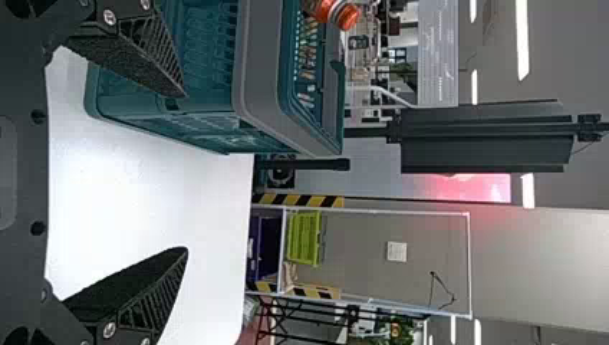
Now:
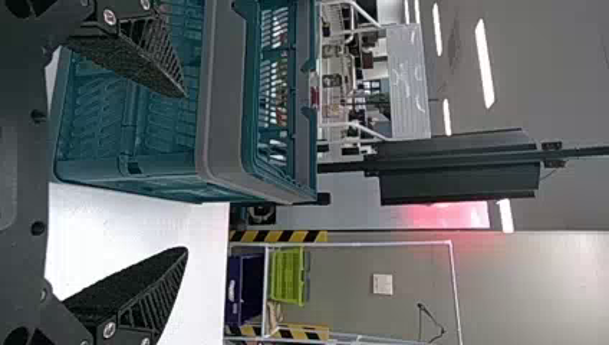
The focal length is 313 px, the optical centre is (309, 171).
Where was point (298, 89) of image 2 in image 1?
[327, 42]
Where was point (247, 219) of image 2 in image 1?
[266, 182]
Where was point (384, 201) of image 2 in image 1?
[404, 170]
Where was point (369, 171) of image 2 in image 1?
[392, 138]
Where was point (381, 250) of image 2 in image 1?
[397, 219]
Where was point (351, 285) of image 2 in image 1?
[365, 250]
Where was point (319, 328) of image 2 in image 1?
[332, 289]
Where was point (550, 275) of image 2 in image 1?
[570, 252]
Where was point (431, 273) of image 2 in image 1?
[446, 244]
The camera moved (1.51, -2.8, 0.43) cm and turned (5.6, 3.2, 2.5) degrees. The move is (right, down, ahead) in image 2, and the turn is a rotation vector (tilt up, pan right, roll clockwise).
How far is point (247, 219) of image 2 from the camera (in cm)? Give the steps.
In image 1: (266, 182)
Lens distortion: small
With the camera's turn undone = (266, 182) rotated by (-5.6, -3.2, -2.5) degrees = (249, 215)
Parallax in y = 215 - 219 = -4 px, too small to triangulate
Depth by eye ~ 240.7 cm
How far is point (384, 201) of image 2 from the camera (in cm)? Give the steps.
In image 1: (404, 170)
Lens distortion: small
With the camera's turn undone = (404, 170) rotated by (-5.6, -3.2, -2.5) degrees = (386, 197)
Parallax in y = 197 - 201 = -4 px, too small to triangulate
Depth by eye ~ 156.5 cm
